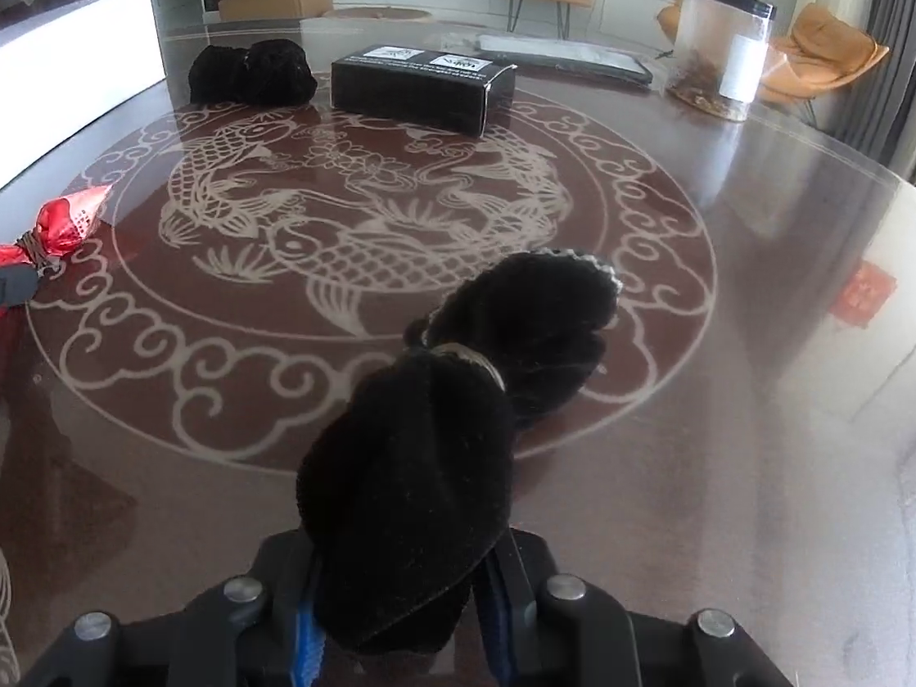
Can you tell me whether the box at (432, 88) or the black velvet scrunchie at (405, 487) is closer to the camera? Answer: the black velvet scrunchie
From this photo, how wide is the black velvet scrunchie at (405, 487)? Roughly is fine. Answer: 3 cm
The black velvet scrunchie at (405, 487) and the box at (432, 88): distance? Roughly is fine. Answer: 25 cm
